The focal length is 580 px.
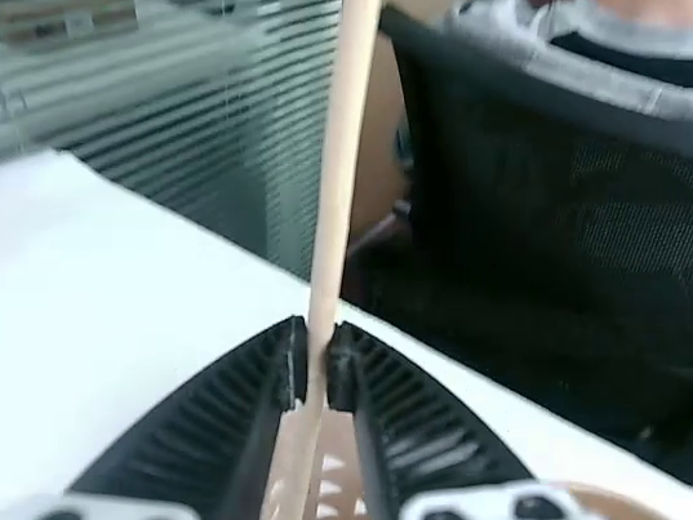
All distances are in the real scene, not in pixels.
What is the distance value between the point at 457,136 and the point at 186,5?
42.3 centimetres

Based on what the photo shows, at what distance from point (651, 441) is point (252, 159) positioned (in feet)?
2.277

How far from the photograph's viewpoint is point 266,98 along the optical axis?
929mm

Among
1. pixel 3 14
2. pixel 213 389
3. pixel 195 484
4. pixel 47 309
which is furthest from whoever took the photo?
pixel 3 14

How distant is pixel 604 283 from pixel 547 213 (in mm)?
90

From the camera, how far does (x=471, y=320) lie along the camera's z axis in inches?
28.18

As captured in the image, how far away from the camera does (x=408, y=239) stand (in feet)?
2.669

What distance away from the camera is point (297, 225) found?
43.68 inches

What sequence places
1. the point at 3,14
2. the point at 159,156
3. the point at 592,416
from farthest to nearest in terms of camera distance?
the point at 159,156 > the point at 592,416 > the point at 3,14

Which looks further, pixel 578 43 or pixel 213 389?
pixel 578 43

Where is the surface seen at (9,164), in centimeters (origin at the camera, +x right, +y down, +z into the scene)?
(-33.3, -9.5, 58.1)

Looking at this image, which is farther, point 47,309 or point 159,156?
point 159,156

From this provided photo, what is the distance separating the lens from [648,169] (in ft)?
1.498

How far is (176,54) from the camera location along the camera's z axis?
0.773 meters

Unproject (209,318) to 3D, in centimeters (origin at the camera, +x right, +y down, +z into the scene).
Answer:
(-10.4, 4.4, 44.6)

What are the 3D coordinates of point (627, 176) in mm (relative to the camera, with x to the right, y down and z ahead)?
(229, -68, 471)

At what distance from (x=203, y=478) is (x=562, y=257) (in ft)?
1.774

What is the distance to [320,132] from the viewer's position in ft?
3.468

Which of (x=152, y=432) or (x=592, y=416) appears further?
(x=592, y=416)

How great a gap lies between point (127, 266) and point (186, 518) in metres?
0.440

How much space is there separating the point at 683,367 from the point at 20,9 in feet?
2.551

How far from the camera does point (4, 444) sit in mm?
353

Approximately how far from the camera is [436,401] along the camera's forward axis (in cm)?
10.2
